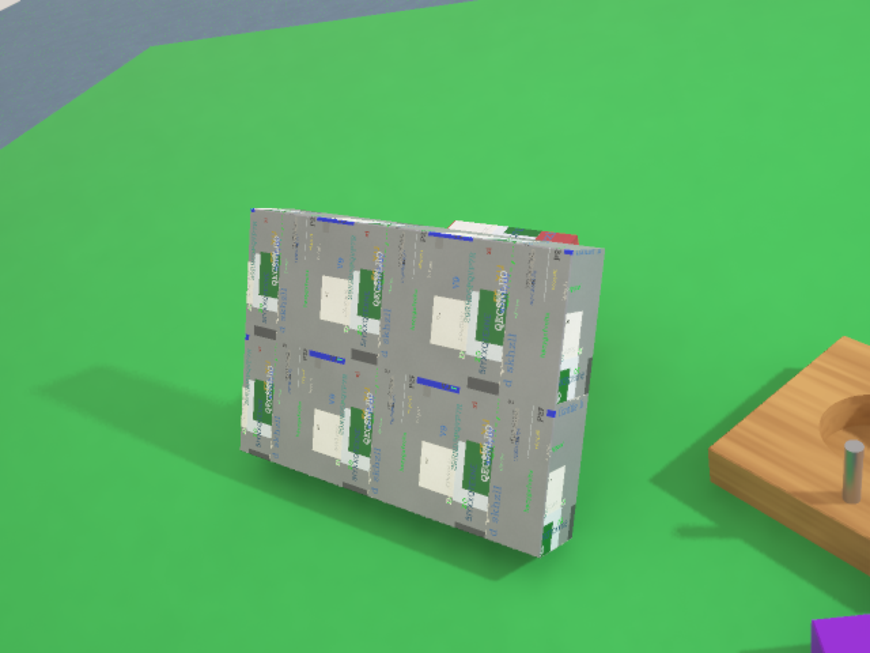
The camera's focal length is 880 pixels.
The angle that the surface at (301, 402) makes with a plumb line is 31 degrees.
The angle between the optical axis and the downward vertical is 56 degrees.
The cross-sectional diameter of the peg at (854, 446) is 6 millimeters.
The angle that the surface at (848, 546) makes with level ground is 90 degrees.
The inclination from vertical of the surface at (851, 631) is 90 degrees.
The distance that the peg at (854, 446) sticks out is 24 millimeters.
